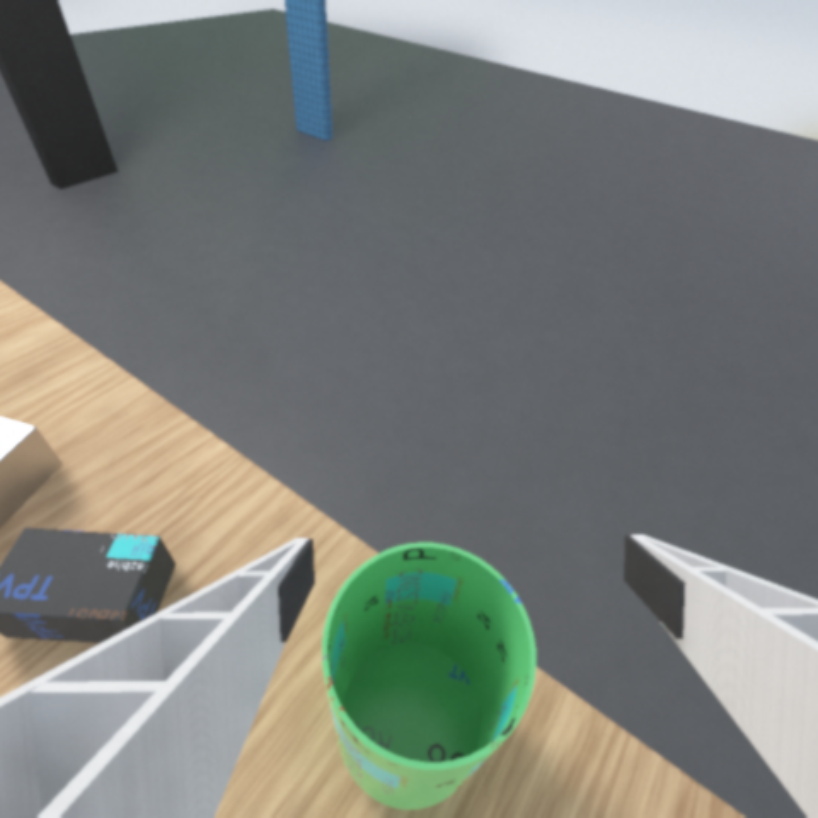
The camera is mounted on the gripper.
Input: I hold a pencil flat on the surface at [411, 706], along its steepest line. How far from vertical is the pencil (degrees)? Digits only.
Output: 90
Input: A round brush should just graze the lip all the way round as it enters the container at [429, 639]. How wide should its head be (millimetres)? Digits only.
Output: 62
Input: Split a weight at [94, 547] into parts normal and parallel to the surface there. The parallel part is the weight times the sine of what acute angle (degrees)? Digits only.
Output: 0
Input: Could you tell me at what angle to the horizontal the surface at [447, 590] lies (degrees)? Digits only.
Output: 90
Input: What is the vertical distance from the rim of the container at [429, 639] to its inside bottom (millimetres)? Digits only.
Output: 94
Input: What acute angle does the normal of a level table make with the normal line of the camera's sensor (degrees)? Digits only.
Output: 44
